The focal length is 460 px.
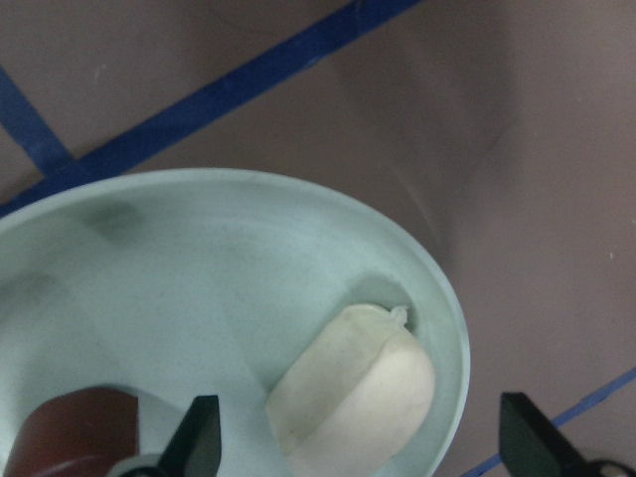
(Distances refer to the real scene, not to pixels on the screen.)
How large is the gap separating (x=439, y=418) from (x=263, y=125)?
13.8cm

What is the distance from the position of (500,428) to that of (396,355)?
4.0 cm

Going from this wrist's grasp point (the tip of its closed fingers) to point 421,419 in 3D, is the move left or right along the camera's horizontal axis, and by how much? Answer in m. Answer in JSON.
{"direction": "right", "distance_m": 0.024}

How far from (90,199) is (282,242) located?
0.062 m

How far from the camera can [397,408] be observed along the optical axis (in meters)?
0.156

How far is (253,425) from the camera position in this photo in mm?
190

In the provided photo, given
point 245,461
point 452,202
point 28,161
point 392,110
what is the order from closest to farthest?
1. point 28,161
2. point 392,110
3. point 452,202
4. point 245,461

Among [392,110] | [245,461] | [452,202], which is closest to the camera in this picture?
[392,110]

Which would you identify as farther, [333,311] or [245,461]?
[245,461]

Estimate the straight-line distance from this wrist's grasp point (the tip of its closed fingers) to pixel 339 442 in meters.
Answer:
0.013

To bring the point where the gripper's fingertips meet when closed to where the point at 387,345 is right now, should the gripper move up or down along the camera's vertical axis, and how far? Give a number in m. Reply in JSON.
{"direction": "up", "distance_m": 0.023}

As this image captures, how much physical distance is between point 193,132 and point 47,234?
49mm

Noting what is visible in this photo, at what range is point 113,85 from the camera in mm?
128

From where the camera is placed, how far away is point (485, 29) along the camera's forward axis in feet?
0.494

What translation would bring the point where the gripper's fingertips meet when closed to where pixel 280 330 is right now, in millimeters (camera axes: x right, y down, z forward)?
(-28, -23, 13)

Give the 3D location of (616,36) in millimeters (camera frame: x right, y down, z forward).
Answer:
(106, -73, 165)

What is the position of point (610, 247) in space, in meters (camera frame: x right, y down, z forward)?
(0.132, 0.005, 0.209)

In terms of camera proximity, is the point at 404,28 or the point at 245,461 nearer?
the point at 404,28

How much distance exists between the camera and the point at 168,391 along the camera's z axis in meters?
0.171

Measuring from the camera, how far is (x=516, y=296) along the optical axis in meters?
0.206

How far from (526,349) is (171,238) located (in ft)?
0.570

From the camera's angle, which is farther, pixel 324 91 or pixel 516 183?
pixel 516 183

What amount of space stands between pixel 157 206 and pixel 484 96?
0.377ft

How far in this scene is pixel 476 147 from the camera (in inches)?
6.61

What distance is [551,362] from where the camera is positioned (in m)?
0.232

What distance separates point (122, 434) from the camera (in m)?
0.145

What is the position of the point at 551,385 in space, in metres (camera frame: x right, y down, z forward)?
(0.119, 0.077, 0.240)
